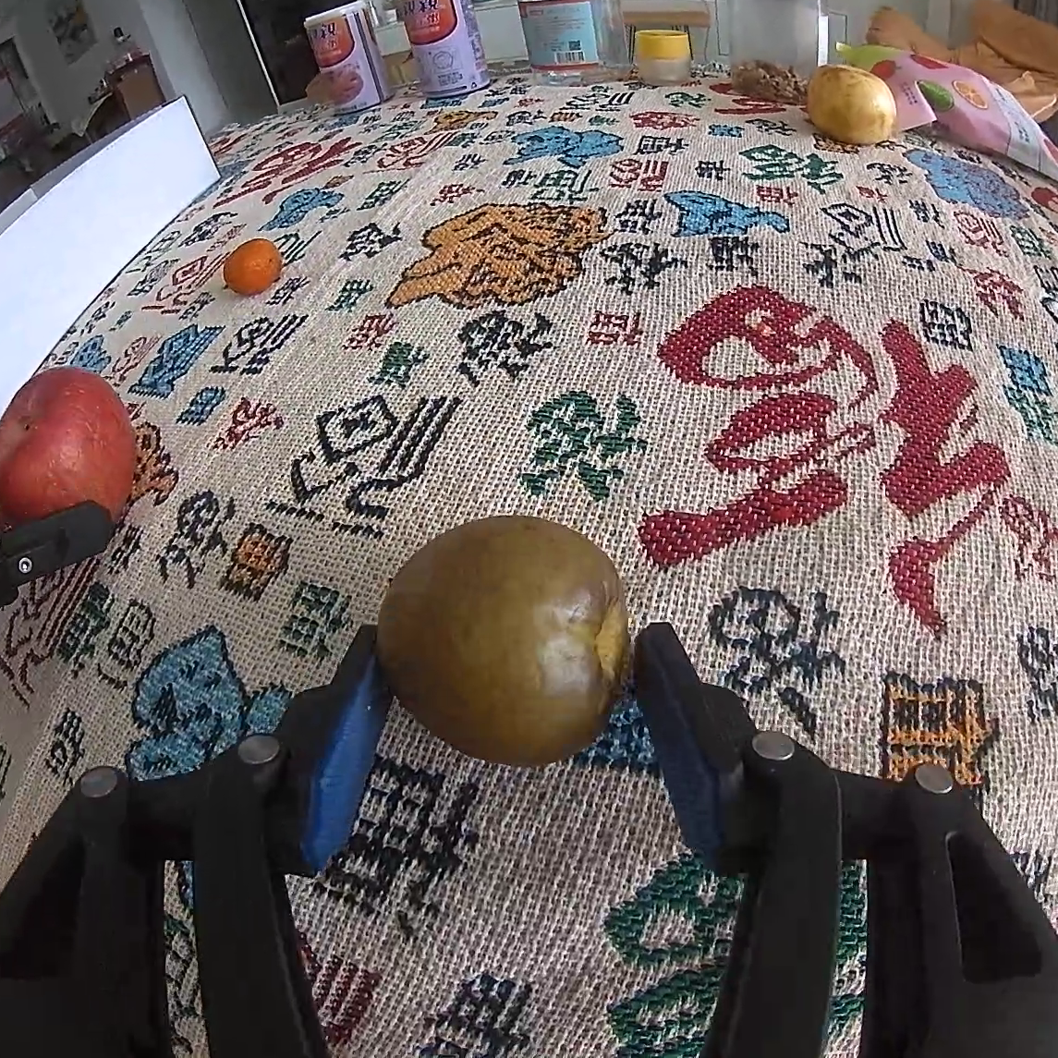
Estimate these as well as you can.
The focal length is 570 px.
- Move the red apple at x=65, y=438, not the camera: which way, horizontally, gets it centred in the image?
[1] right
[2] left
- 1
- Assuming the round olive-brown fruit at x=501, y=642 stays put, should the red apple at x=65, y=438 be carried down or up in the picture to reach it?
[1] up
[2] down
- 2
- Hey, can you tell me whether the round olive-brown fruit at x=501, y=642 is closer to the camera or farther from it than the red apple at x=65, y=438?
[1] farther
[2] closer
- 2
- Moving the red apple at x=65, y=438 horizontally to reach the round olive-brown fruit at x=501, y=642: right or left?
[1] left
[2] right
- 2
